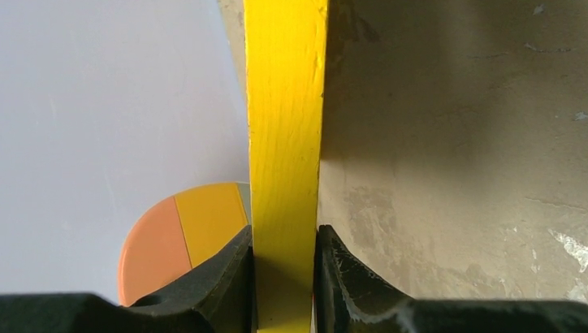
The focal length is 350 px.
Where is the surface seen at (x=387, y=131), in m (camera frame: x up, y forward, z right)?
(0.034, 0.339, 0.092)

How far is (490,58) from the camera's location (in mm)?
241

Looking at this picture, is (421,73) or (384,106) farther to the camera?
(384,106)

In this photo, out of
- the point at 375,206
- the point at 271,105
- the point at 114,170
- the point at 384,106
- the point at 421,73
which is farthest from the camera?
the point at 114,170

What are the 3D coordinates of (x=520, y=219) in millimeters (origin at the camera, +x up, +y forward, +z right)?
(-38, 243, 164)

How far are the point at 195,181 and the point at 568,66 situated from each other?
523 millimetres

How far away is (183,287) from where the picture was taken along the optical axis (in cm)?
8.2

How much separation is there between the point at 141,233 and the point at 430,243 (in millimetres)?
311

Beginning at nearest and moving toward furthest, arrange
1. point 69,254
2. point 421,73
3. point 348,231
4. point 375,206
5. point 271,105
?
point 271,105 < point 421,73 < point 375,206 < point 348,231 < point 69,254

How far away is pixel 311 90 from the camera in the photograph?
89mm

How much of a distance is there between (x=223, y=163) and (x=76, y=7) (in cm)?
33.1

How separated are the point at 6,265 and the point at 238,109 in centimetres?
40.8

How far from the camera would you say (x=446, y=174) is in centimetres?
29.0

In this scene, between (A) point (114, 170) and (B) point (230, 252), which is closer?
(B) point (230, 252)

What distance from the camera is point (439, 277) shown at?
317 mm

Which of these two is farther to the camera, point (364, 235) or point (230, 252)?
point (364, 235)

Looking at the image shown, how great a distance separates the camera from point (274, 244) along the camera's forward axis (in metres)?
0.108

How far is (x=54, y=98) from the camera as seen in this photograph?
1.719ft

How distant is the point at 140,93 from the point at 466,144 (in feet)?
1.660

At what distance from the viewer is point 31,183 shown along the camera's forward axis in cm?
49.5

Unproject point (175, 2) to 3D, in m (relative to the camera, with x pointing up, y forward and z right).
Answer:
(0.291, 0.632, -0.211)

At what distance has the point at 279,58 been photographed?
0.086 metres

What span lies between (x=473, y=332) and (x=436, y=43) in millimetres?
287
